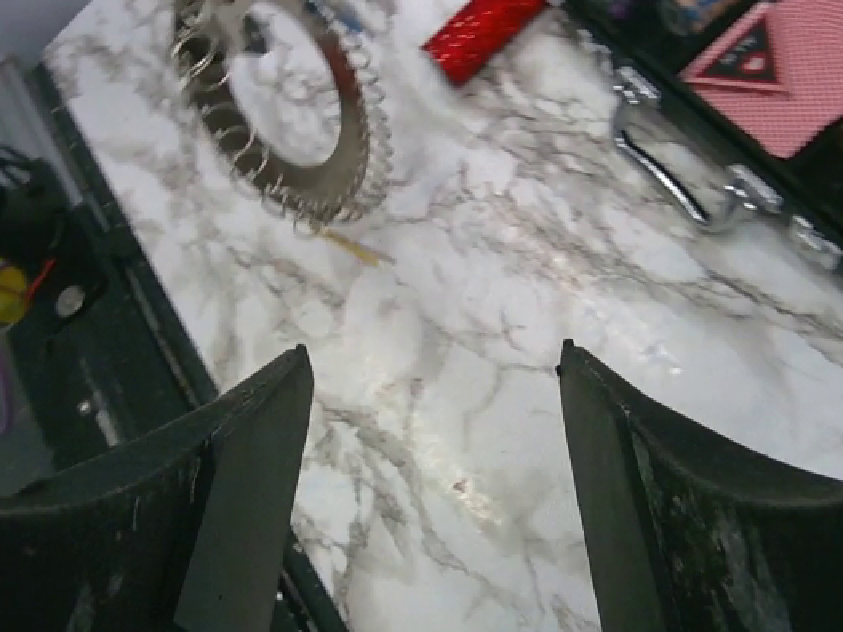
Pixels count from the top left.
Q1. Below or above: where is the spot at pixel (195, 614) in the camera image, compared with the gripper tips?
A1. In the camera image, the spot at pixel (195, 614) is below the gripper tips.

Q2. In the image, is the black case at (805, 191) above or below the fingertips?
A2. In the image, the black case at (805, 191) is above the fingertips.

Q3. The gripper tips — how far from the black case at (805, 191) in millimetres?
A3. It measures 259 mm.

